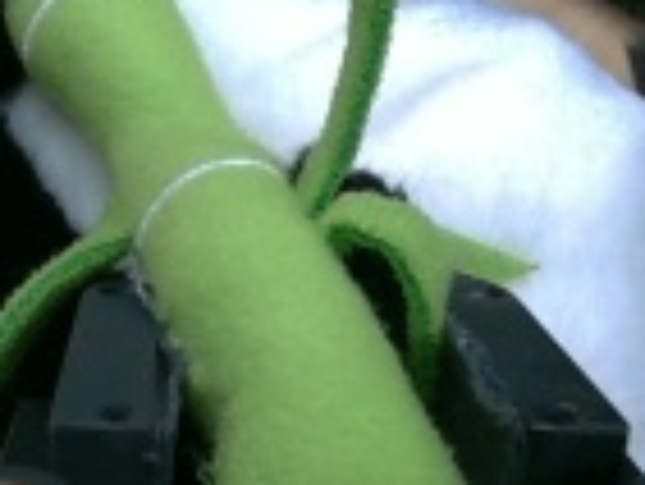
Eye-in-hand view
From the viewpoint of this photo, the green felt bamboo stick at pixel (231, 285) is 9 cm away.
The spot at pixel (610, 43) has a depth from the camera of 37 cm.
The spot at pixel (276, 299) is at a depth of 9 cm.
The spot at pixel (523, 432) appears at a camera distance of 8 cm.
